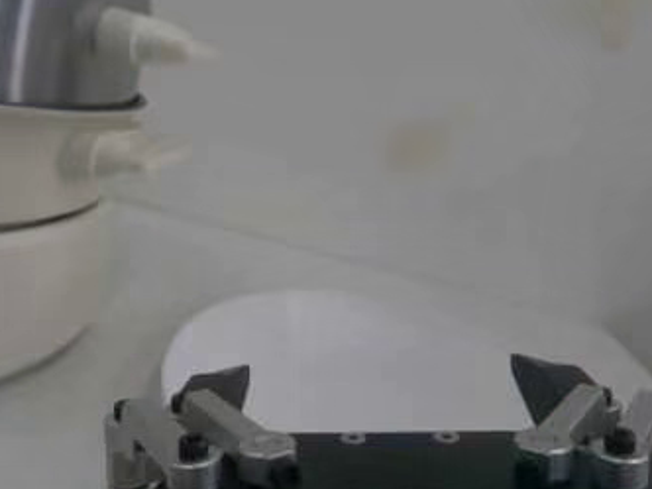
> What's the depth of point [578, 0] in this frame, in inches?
Approximately 25.4in.
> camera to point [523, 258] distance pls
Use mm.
Depth: 715mm.
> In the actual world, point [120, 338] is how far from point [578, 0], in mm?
That's roughly 546mm.
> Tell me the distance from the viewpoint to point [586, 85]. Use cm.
Its depth is about 66.7cm.
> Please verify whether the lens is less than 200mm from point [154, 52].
nope
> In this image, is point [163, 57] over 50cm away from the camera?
nope
